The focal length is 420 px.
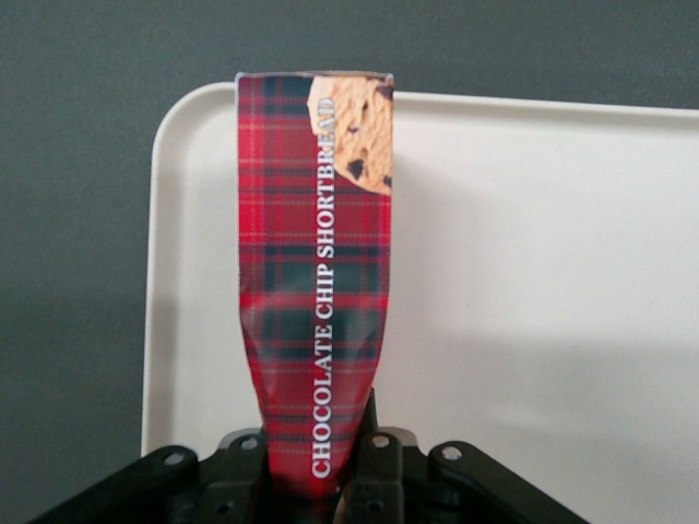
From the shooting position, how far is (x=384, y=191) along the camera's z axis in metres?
0.105

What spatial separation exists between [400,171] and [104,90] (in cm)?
14.7

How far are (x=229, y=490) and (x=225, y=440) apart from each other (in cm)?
3.2

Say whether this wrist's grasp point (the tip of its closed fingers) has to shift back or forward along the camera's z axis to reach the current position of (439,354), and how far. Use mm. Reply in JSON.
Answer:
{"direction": "forward", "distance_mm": 37}

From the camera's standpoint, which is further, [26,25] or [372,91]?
[26,25]

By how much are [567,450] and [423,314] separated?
0.310 feet

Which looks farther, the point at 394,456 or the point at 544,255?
the point at 544,255

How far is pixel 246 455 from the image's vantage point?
0.111 metres

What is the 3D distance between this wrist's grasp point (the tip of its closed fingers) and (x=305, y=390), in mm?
57

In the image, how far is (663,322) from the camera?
0.636ft

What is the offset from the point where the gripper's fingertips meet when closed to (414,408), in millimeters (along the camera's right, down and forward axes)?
(42, 15, 39)

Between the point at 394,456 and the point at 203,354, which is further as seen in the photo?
the point at 203,354

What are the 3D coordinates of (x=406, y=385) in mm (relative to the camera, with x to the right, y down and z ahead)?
(26, 56, 202)

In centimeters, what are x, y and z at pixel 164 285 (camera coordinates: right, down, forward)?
(-8.9, 0.8, 19.9)

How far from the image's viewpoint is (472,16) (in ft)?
0.627

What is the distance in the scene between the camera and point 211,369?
20.6 centimetres

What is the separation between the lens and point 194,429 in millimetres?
209

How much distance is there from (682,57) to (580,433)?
17.7 cm

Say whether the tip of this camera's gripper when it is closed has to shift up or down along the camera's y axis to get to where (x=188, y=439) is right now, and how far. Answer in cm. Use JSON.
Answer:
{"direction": "down", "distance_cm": 3.3}

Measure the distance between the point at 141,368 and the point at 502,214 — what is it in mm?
191

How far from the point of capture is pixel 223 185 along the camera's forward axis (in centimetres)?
20.0

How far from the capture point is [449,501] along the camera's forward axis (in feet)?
0.334

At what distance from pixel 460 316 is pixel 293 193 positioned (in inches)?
4.79

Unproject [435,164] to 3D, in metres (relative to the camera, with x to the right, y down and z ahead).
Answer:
(0.038, -0.048, 0.195)

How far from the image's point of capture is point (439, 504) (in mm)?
103
